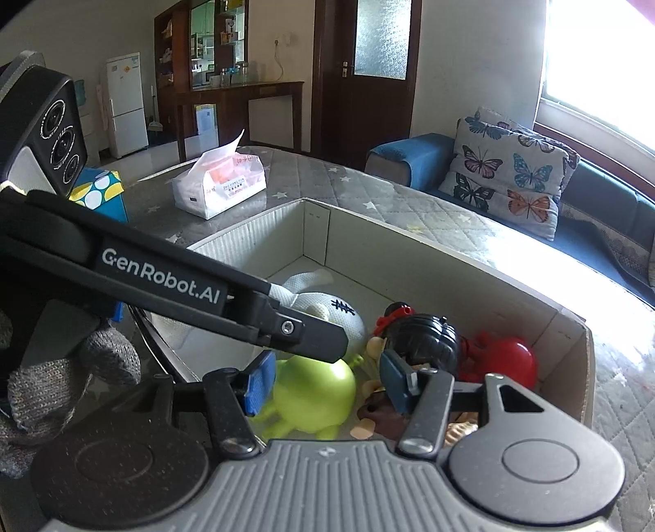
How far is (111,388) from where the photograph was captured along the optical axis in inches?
7.43

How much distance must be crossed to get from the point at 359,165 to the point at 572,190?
5.274ft

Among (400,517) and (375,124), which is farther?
(375,124)

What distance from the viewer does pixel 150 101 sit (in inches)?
133.64

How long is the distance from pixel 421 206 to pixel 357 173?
0.524ft

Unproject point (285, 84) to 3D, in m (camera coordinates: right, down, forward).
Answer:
(-0.315, -1.536, 1.972)

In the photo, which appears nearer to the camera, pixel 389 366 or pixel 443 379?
pixel 443 379

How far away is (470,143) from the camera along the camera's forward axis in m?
1.269

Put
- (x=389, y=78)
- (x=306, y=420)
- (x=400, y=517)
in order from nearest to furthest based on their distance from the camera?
1. (x=400, y=517)
2. (x=306, y=420)
3. (x=389, y=78)

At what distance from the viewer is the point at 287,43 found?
1.900 meters

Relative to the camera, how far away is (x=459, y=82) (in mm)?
1400

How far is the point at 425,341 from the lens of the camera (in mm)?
170

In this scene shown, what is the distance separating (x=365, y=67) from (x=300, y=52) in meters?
0.534

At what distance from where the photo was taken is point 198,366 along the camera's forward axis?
214 millimetres

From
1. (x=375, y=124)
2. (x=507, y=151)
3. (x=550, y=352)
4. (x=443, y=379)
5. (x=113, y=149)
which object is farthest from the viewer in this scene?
(x=113, y=149)

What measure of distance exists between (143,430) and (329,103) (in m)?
2.582

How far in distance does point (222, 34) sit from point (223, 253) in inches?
137.86

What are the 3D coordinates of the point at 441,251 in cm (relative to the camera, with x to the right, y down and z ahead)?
(8.9, -2.5, 22.2)

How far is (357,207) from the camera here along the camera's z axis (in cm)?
43.3

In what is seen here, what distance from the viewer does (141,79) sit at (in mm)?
3063

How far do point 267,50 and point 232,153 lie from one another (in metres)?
2.451

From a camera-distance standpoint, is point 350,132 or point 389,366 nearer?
point 389,366

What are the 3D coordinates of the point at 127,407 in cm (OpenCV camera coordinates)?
(-5.4, 3.4, 6.5)
